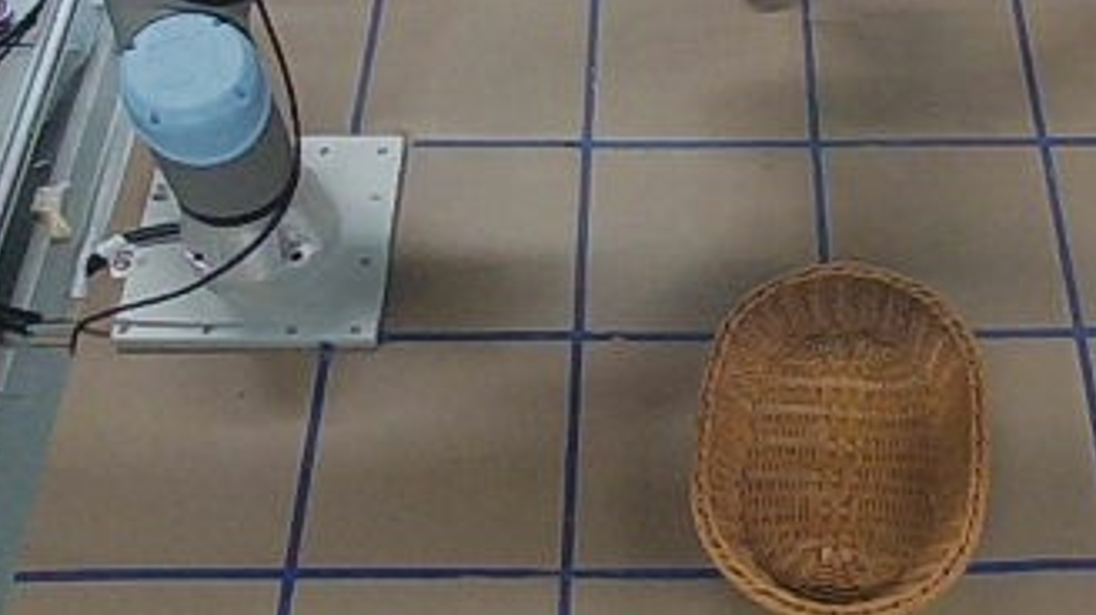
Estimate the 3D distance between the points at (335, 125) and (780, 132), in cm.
47.2
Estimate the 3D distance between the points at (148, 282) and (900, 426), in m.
0.73
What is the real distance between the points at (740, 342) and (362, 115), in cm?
51.1
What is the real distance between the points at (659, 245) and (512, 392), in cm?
21.6
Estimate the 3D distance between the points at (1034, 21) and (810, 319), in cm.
49.5
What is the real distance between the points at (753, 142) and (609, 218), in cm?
17.8
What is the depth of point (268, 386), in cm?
115.5
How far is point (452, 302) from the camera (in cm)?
120.2
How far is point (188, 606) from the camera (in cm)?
105.0
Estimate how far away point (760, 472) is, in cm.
109.2
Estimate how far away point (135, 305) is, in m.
1.18
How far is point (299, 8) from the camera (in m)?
1.39
